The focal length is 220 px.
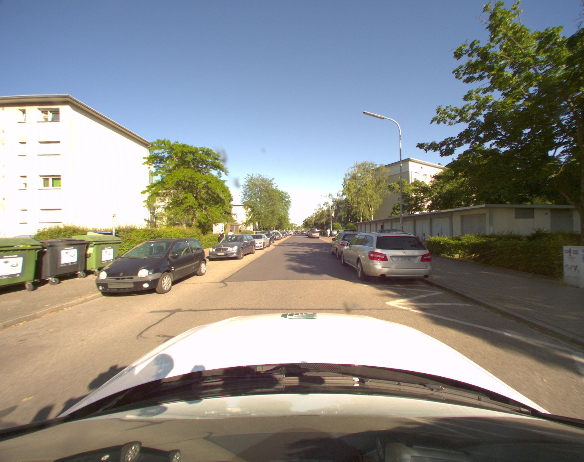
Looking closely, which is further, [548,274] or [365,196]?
[365,196]

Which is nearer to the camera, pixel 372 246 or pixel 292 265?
pixel 372 246

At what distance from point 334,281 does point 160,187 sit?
2095 cm

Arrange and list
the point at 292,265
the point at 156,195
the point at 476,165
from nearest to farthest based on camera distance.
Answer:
the point at 292,265, the point at 476,165, the point at 156,195

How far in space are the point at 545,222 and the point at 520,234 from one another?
162 centimetres

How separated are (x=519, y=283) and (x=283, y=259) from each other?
342 inches

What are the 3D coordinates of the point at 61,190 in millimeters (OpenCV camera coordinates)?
(-18649, -3031, 17345)

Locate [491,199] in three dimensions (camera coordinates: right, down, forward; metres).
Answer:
(20.17, -3.09, 22.61)

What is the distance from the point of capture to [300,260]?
11.2 meters

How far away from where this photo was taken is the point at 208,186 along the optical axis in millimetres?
24499

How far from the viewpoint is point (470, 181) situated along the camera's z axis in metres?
11.1

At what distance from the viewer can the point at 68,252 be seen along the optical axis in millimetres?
6930

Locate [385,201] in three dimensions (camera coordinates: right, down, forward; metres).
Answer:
(21.43, -6.67, 52.59)

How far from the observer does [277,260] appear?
36.4ft

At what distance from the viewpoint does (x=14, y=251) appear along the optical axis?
557 centimetres

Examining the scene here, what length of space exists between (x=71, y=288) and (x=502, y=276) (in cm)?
1228

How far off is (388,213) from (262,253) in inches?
1763

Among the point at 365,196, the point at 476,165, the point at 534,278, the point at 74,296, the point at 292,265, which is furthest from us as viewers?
the point at 365,196

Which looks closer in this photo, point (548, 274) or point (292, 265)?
point (548, 274)

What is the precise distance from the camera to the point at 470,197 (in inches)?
1095

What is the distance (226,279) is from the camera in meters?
7.18

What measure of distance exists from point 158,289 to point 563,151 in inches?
578

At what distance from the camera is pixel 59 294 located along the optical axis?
18.1ft
